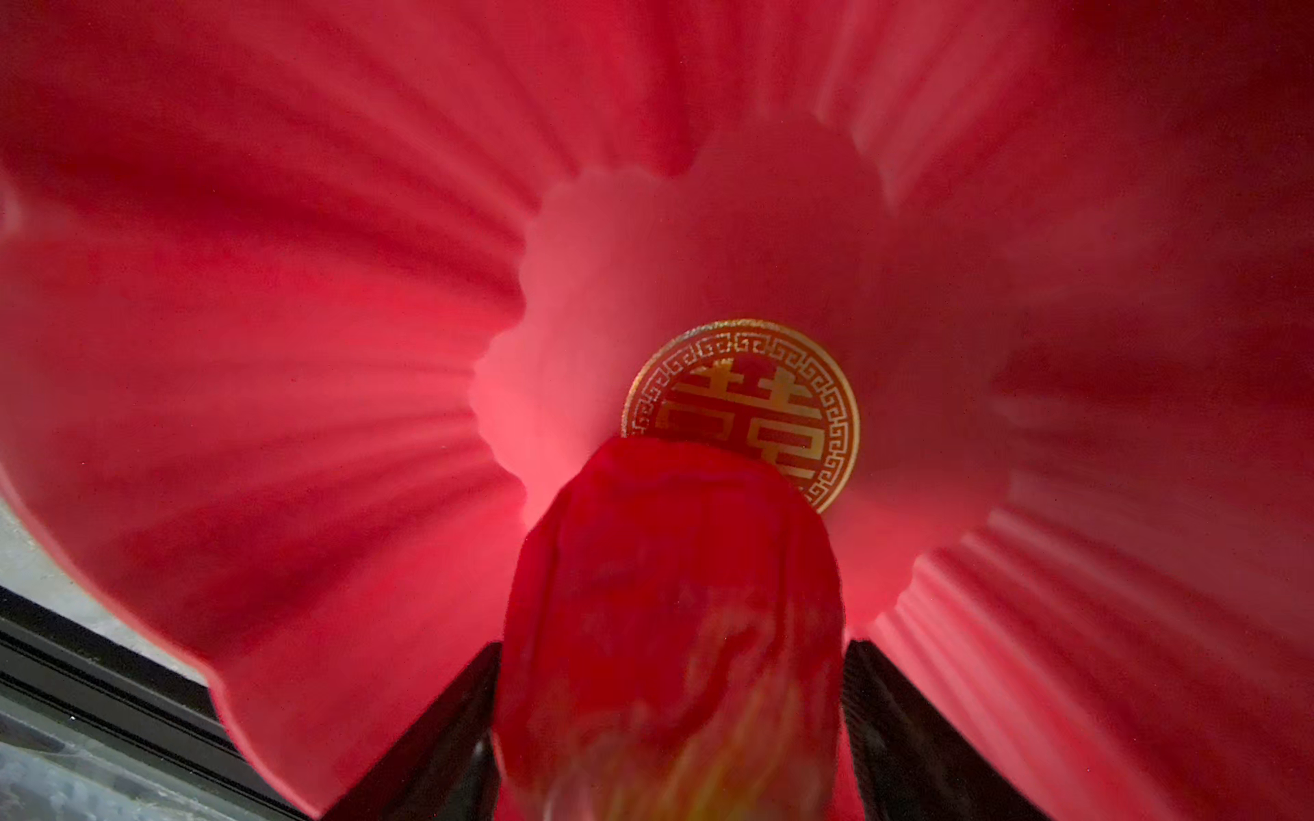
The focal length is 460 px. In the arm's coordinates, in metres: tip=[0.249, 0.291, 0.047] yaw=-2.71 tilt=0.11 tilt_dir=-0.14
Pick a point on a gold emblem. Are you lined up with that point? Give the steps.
Gold emblem: pixel (741, 386)
Spot straight below the gripper: (685, 532)
Gap right in the picture ≈ 0.013 m
Gap up in the picture ≈ 0.043 m
Picture right, in the arm's axes = (cos(yaw), sin(yaw)) = (cos(-2.71), sin(-2.71)) = (-0.908, -0.418)
Picture up, in the arm's axes = (-sin(yaw), cos(yaw)) = (0.418, -0.908)
Move = gap right × picture right + gap up × picture up = 0.013 × (-0.908, -0.418) + 0.043 × (0.418, -0.908) = (0.006, -0.044) m
Goal = tip + move = (0.249, 0.291) + (0.006, -0.044) = (0.255, 0.247) m
Length of the move = √(0.006² + (-0.044)²) = 0.044 m
Lined up (within 0.02 m)? 0.044 ≥ 0.02, so no
